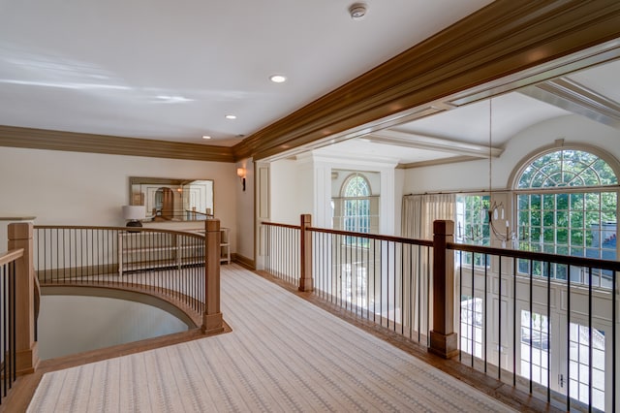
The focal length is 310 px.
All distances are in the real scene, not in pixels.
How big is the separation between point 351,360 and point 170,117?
12.7ft

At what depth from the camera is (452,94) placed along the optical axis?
2326mm

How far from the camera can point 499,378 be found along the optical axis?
2.23 metres

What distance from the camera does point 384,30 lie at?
7.40 feet

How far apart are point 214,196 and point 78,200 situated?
2279 millimetres

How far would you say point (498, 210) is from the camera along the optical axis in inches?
253

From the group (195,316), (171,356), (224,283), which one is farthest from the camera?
(224,283)

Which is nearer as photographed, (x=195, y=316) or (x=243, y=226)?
(x=195, y=316)

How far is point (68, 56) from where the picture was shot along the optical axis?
103 inches

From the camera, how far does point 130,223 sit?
550 cm

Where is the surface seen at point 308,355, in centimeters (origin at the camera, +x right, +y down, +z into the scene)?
(-1, 127, 264)

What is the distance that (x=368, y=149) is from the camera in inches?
255

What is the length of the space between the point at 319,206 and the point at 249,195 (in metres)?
1.46

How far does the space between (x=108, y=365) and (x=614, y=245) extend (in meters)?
6.93

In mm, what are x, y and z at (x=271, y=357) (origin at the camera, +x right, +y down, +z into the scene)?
(-323, 1272, 2621)

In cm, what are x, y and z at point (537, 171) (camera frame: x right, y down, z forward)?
(428, -67, 586)

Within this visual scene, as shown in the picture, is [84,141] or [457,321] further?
[457,321]

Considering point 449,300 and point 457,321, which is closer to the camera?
point 449,300

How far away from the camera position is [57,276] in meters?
5.06

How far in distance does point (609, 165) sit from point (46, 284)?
8.81m

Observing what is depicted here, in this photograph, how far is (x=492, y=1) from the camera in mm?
1939

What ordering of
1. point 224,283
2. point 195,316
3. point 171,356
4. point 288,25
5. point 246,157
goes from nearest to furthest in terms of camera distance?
point 288,25 → point 171,356 → point 195,316 → point 224,283 → point 246,157

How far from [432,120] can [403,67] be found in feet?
7.40
